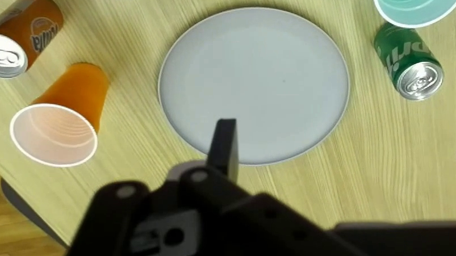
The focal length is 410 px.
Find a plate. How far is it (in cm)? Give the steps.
Position in the image: (254, 79)
Endpoints: (165, 57), (343, 112)
Span in the image = √((343 − 165)² + (112 − 57)²) = 186 px
Physical span ≈ 26.4 cm
Depth = focal length × physical span ÷ span in the image = 410 × 26.4 ÷ 186 = 58.2 cm
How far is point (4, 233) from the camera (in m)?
1.779
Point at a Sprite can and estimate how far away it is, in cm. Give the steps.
Position in the image: (408, 62)
Endpoints: (388, 74), (426, 46)
Span in the image = √((426 − 388)² + (74 − 46)²) = 47 px
Physical span ≈ 5.4 cm
Depth = focal length × physical span ÷ span in the image = 410 × 5.4 ÷ 47 = 47.1 cm
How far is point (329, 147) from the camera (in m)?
0.659
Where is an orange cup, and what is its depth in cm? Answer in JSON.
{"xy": [74, 96], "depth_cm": 47.2}
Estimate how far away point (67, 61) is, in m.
0.549
